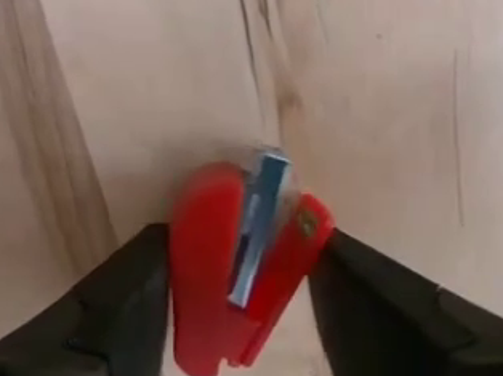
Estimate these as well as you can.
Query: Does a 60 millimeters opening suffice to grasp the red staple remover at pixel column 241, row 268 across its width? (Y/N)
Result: Y
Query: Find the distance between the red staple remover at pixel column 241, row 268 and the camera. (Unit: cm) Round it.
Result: 9 centimeters
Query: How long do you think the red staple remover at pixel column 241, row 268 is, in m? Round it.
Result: 0.04 meters
